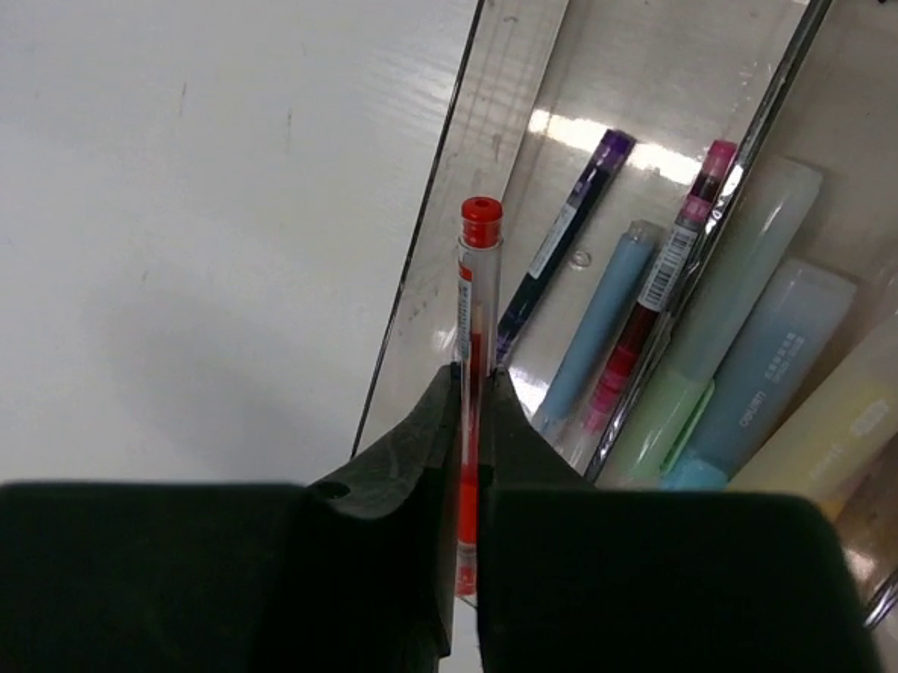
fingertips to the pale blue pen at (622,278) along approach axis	0.060 meters
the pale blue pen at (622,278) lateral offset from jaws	0.049 meters right
